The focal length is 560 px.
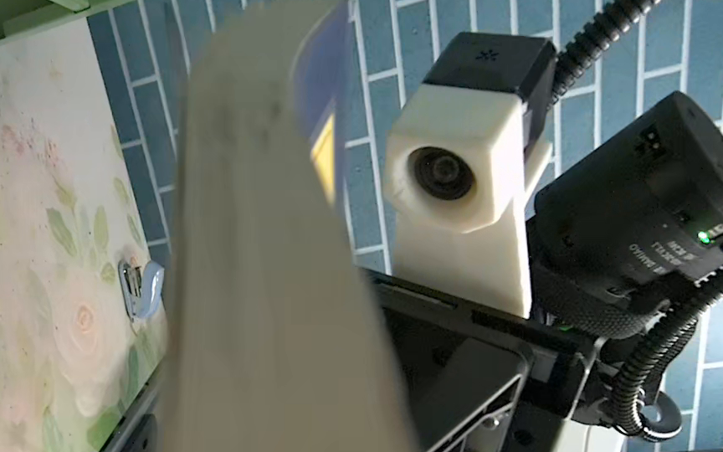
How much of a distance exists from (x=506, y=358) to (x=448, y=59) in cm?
8.5

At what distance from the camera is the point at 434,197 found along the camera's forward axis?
0.539 ft

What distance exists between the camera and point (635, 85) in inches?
29.50

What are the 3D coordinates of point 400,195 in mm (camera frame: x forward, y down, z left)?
(167, -6, -9)

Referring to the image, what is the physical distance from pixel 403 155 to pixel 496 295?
0.064 m

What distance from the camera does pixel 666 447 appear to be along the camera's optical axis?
2.777 ft

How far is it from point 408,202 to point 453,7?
0.605 metres

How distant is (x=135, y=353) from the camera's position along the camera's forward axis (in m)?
0.589

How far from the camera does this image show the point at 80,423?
17.56 inches

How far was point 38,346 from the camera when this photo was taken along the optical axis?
40.8 centimetres

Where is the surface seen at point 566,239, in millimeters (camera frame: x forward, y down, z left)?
(243, 8, -76)

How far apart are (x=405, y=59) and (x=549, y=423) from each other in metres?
0.602

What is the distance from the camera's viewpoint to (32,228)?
0.437m

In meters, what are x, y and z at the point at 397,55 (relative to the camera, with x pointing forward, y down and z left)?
(0.735, -0.174, -0.031)

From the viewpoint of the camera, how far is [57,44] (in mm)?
559

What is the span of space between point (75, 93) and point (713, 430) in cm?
89.6

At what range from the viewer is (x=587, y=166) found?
0.250 m
